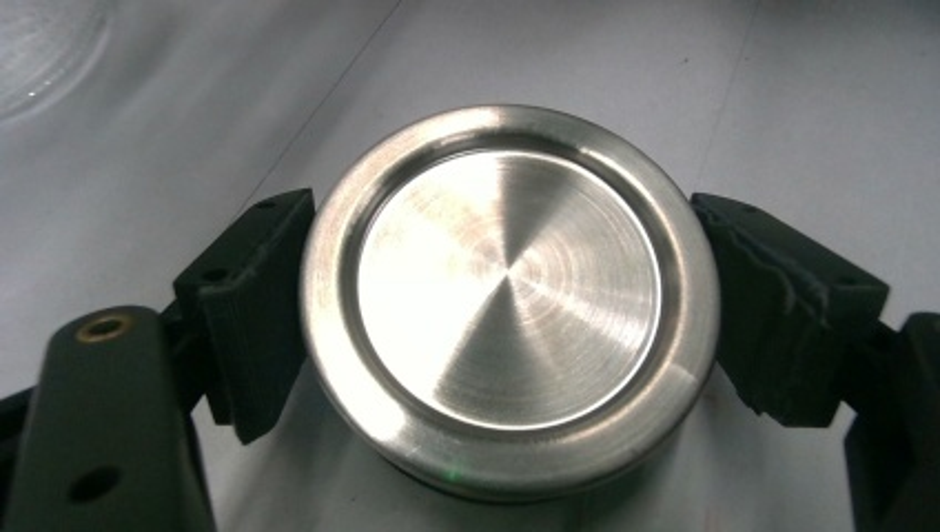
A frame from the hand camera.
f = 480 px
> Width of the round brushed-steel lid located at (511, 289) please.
About 65 mm across.
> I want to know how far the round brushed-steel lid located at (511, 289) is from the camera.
The depth is 78 mm.
